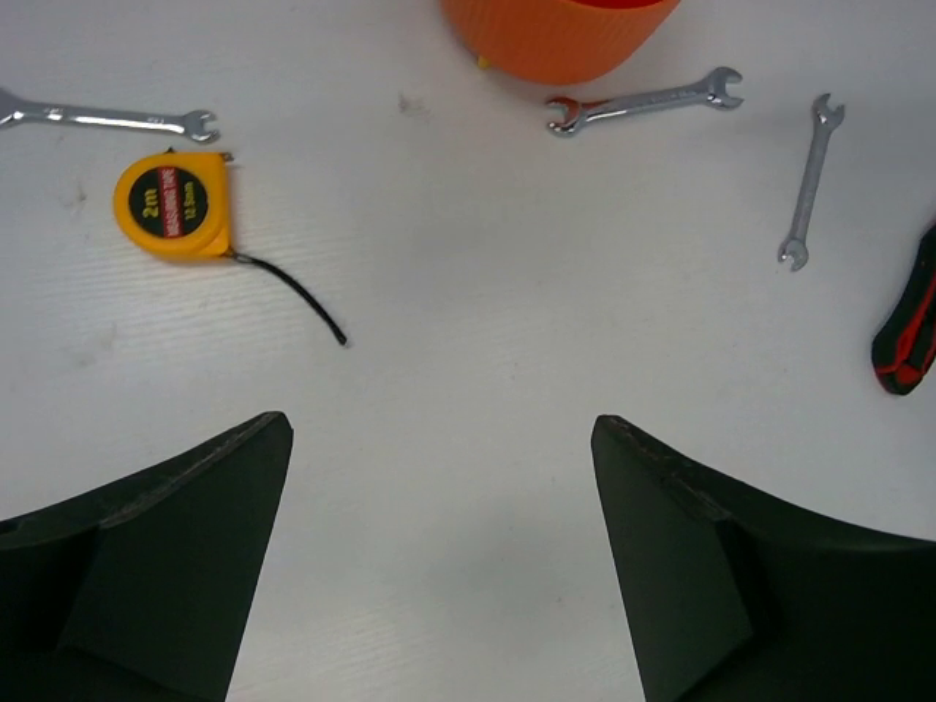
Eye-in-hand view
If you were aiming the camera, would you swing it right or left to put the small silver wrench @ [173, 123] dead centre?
Left
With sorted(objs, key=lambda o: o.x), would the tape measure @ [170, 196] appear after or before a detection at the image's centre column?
Before
